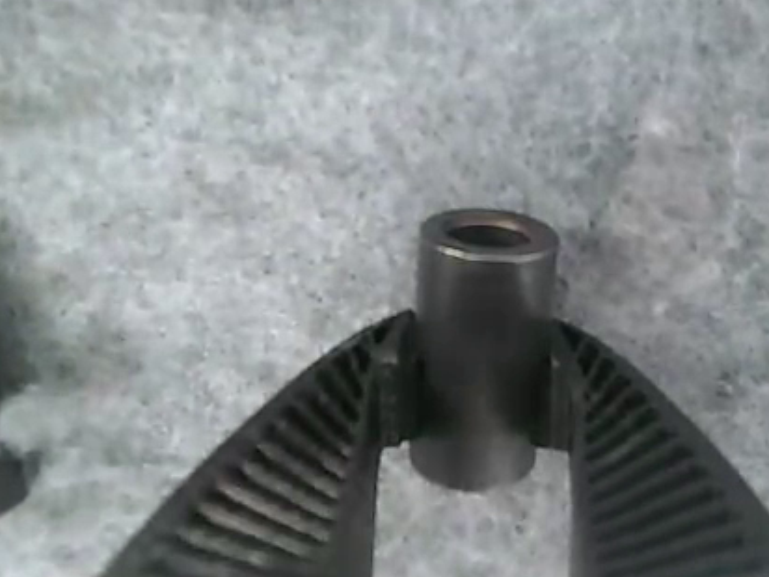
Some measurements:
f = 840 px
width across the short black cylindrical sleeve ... 1.8 cm
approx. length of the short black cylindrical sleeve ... 3.9 cm
